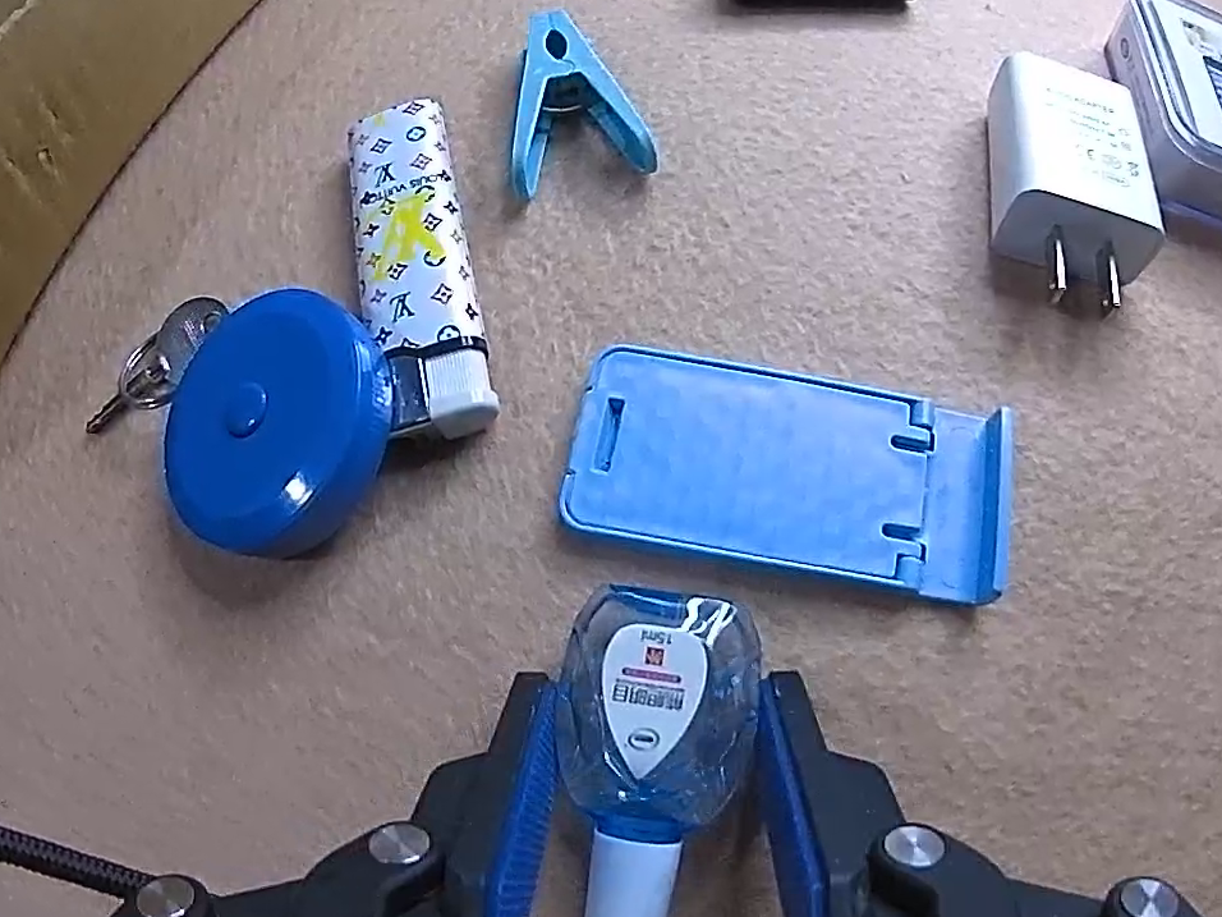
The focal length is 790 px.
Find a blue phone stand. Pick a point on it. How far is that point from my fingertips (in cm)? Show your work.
Where the fingertips would meet: pixel (662, 709), depth ~ 12.9 cm
Blue phone stand: pixel (786, 490), depth ~ 13.5 cm
Forward = object depth - fingertip depth = 13.5 - 12.9 = 0.6 cm
Right of the fingertips ~ 2.1 cm
Down from the fingertips ~ -3.7 cm
Straight-line distance = sqrt(forward**2 + right**2 + down**2) = sqrt(0.6**2 + 2.1**2 + (-3.7)**2) = 4.3 cm
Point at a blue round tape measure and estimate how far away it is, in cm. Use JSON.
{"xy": [269, 423], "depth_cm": 12.5}
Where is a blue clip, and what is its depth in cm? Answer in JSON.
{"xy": [560, 78], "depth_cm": 15.7}
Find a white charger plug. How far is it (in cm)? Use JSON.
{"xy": [1073, 183], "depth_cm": 13.4}
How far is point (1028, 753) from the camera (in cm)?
12.3
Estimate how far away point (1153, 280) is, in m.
0.153
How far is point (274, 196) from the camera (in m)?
0.163
